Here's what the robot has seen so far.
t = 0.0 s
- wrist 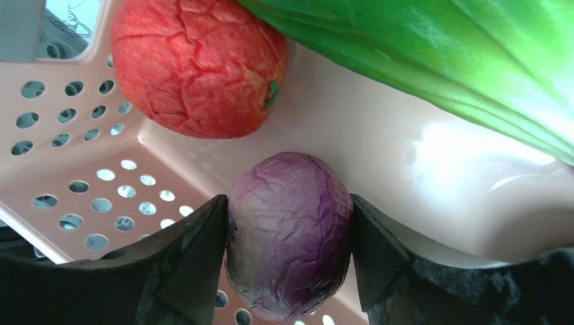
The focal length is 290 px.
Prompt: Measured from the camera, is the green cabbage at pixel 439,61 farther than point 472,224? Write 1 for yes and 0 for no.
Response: 0

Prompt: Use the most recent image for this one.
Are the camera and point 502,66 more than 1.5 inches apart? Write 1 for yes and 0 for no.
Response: 1

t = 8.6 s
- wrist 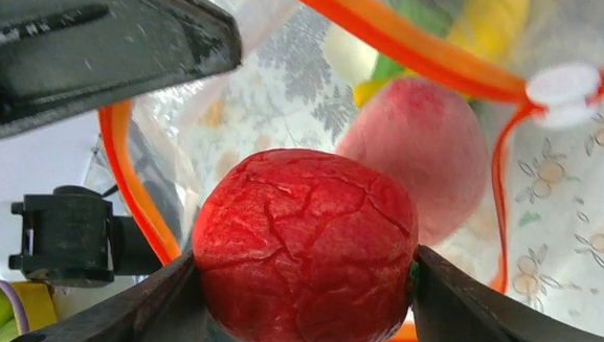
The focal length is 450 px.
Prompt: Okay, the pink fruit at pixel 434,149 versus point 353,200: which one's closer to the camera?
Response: That's point 353,200.

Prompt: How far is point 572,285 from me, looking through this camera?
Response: Depth: 8.6 inches.

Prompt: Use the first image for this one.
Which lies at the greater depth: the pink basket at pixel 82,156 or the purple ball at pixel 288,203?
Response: I'd go with the pink basket.

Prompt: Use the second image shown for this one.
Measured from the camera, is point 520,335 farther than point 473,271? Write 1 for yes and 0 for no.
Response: 0

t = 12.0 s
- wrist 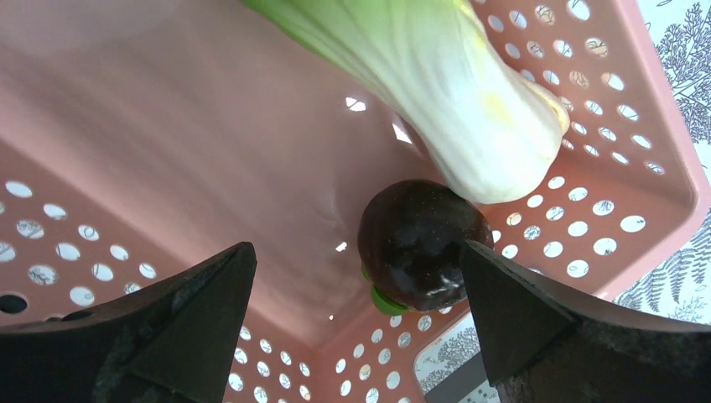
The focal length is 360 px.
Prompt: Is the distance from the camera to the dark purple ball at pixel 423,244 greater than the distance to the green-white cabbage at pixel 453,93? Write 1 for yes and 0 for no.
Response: 1

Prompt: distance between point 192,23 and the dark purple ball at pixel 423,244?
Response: It comes to 5.4 inches.

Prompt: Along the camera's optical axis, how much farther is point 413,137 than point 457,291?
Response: Looks like 1.1 inches.

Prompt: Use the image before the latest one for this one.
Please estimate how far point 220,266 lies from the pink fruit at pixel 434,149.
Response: Roughly 3.8 inches.

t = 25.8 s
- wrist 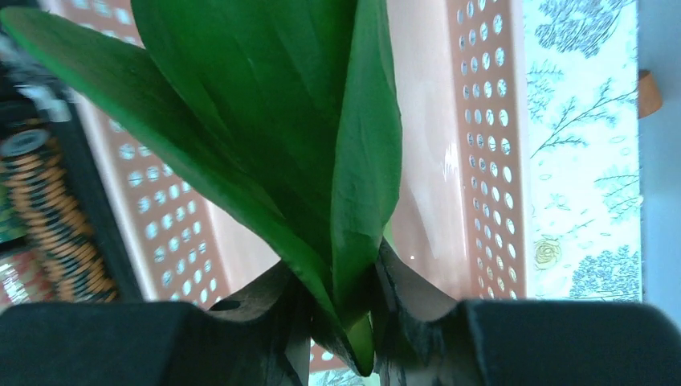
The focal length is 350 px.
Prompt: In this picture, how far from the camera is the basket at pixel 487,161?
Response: The basket at pixel 487,161 sits about 8.3 inches away.

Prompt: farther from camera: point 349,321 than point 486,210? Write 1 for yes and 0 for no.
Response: 0

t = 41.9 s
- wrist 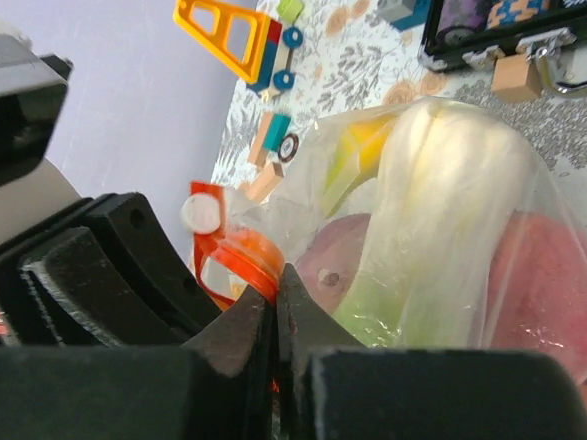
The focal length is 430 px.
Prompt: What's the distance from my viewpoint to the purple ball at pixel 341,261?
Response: It's roughly 7.4 inches from the lens.

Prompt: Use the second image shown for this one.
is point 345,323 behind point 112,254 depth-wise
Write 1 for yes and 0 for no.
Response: 0

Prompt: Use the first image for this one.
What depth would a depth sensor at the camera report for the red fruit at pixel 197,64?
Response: It's 3.9 inches away.

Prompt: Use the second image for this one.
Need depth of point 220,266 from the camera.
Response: Roughly 4.6 inches.

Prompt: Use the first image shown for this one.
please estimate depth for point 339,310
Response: The depth is 7.0 inches.

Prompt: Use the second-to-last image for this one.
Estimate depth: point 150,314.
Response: Somewhere near 1.3 inches.

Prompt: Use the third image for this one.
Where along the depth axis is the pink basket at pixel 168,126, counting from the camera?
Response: Estimated at 6.6 inches.

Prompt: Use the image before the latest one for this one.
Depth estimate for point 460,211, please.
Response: About 10.2 inches.

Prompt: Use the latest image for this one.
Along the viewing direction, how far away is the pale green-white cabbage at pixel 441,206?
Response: Somewhere near 7.1 inches.

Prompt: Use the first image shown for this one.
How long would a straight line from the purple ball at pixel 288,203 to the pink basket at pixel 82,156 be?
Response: Roughly 4.7 inches in a straight line.

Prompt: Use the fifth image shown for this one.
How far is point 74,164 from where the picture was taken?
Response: 26.9 inches from the camera.

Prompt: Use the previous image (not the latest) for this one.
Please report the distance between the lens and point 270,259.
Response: Around 10.6 inches.

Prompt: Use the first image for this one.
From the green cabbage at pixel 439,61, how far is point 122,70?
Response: About 4.2 inches, straight-line.

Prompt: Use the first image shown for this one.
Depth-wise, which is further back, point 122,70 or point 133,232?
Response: I'd go with point 133,232.

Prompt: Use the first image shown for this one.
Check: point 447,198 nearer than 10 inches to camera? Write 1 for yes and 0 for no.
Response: 1

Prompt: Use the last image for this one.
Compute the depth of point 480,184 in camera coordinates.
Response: It's roughly 7.0 inches from the lens.

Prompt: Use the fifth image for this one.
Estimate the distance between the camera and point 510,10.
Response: Somewhere near 11.9 inches.

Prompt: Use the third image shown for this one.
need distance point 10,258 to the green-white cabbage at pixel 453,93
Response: Roughly 6.6 inches.

